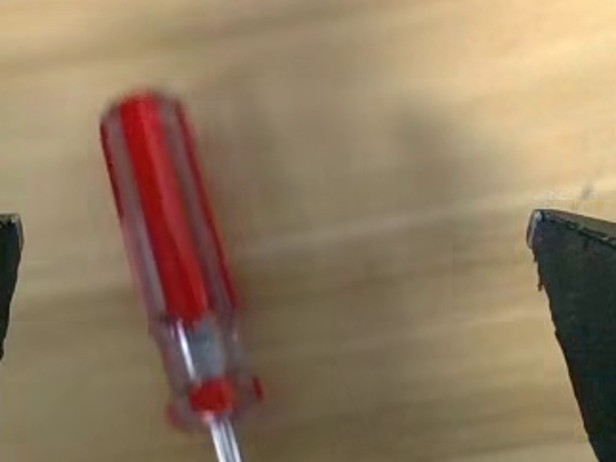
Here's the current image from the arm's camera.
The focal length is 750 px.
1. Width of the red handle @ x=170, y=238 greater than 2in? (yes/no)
No.
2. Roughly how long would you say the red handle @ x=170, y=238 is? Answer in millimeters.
80mm.
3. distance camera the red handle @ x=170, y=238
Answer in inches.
6.8in.
